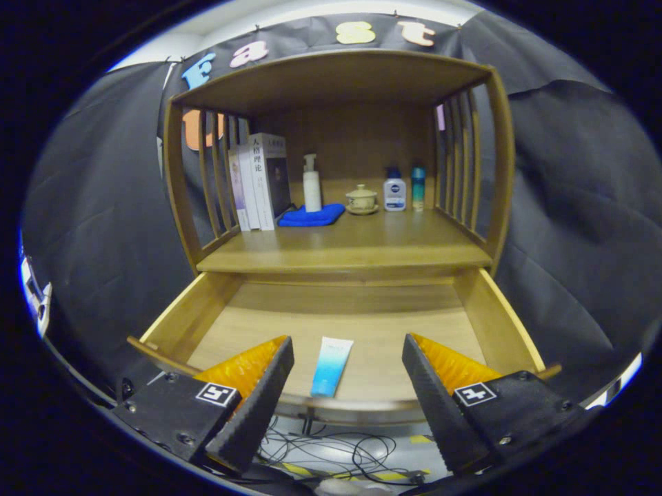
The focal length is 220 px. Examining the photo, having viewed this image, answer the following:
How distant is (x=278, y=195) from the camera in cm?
54.7

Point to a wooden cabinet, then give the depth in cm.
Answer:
(346, 255), 35.7 cm

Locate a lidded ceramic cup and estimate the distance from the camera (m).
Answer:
(361, 199), 0.545 m

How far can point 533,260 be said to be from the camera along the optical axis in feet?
1.88

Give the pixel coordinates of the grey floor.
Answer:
[418, 459]

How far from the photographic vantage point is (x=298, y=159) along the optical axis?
1.925 ft

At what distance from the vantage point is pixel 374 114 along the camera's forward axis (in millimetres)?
497

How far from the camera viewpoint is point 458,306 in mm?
349

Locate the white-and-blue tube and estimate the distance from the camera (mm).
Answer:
[332,366], 274 mm

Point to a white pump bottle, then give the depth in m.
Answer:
(312,183), 0.575 m

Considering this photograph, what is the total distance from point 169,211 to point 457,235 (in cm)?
132.9

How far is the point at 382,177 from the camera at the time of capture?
581 millimetres

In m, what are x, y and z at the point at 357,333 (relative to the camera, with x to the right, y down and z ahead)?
(0.041, 0.161, 0.336)

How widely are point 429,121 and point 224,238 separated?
2.093 feet

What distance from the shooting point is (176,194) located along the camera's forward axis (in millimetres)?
305

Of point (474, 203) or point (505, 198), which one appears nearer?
point (505, 198)

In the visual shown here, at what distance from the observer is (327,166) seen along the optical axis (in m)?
0.59

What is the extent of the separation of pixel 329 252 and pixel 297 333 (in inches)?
6.64

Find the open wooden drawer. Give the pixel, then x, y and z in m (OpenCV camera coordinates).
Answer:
[497,313], at (0.219, 0.101, 0.220)

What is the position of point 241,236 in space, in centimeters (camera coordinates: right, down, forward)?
(-21.7, -3.1, 50.2)

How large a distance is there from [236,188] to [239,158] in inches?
3.35

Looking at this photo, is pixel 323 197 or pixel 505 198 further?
pixel 323 197

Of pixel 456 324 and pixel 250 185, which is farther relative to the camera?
pixel 250 185
